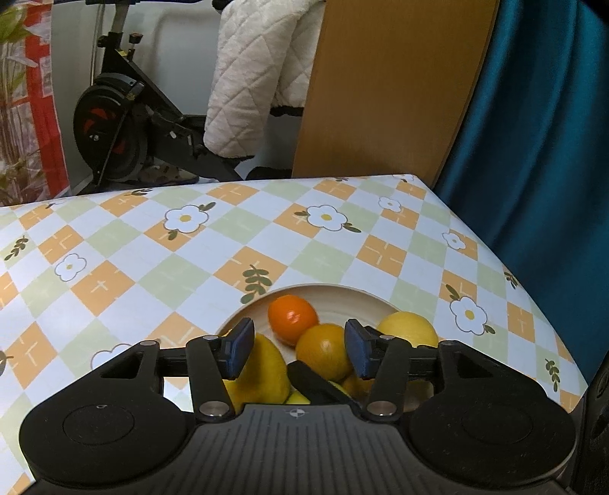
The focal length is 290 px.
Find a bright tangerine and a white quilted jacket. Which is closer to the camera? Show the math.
Bright tangerine: pixel (292, 314), depth ≈ 21.0 cm
White quilted jacket: pixel (254, 76), depth ≈ 57.2 cm
Compare the depths: 21.0 < 57.2
Closer: bright tangerine
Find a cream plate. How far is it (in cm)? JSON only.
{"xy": [342, 291], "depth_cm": 25.3}
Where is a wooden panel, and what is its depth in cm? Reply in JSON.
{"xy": [388, 87], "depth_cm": 45.4}
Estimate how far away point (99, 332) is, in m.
0.202
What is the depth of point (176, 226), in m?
0.317
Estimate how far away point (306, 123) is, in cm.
54.0
